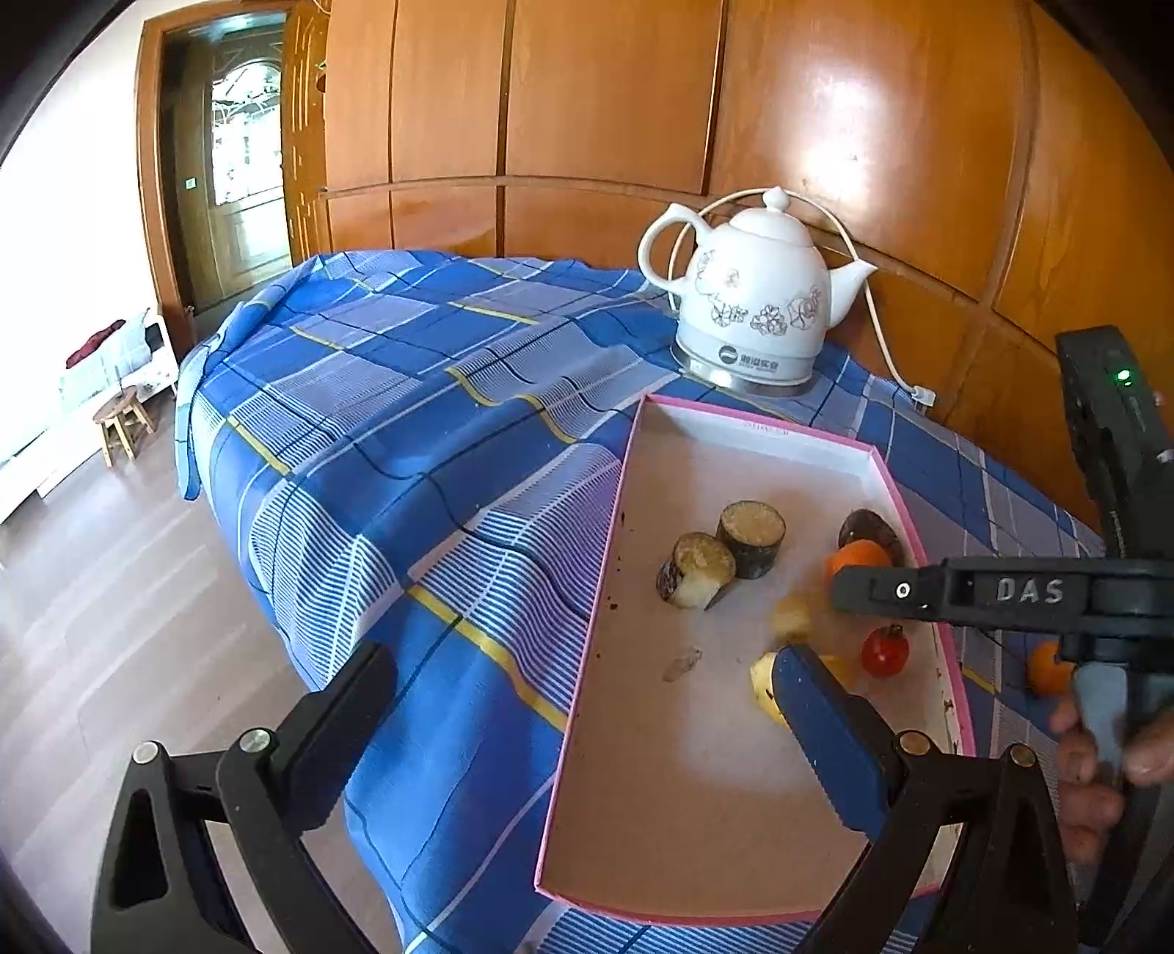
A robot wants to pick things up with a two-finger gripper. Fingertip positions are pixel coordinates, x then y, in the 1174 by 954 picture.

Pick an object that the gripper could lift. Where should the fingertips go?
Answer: [[639, 540], [756, 622]]

